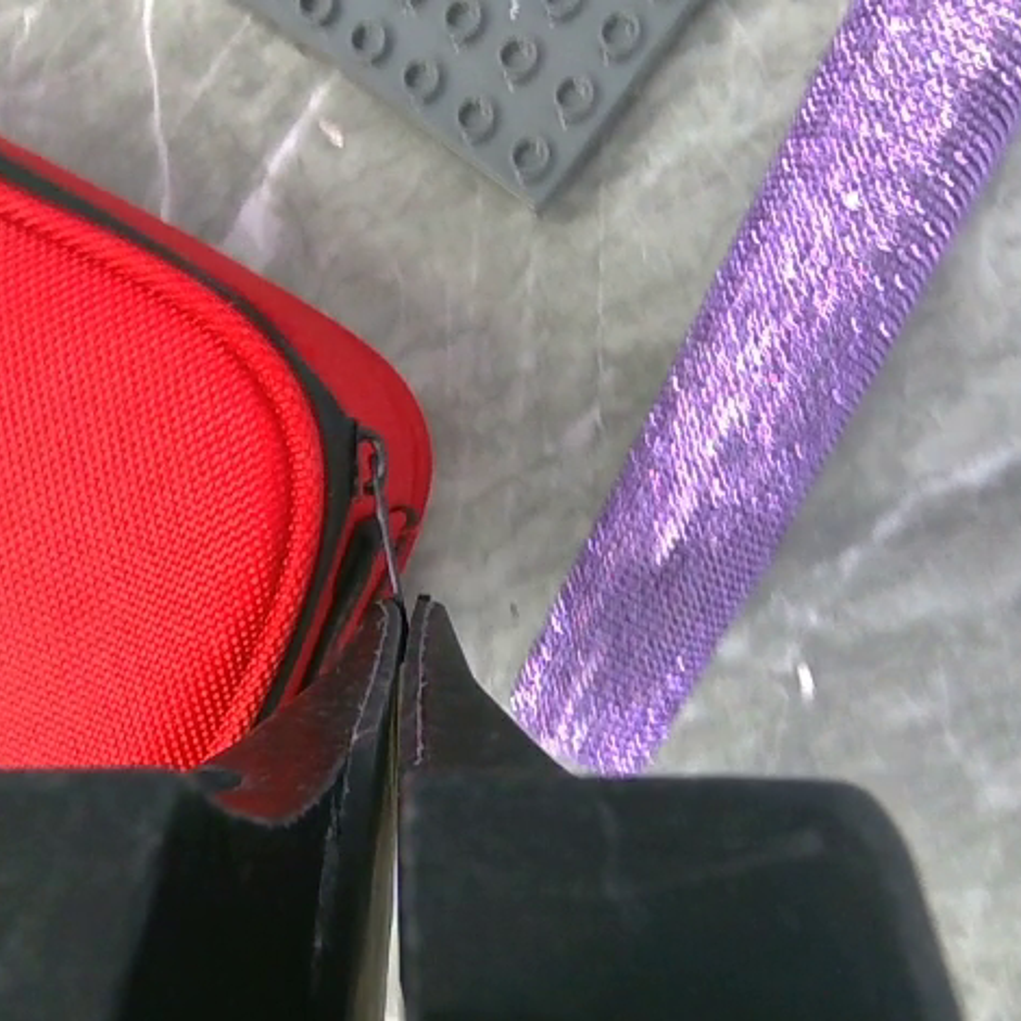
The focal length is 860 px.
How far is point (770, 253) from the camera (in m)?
0.174
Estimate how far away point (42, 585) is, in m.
0.148
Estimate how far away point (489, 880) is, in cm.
3.1
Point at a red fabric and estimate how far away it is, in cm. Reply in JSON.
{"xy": [24, 465], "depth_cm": 14.5}
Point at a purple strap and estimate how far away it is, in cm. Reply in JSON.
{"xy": [924, 87], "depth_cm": 16.1}
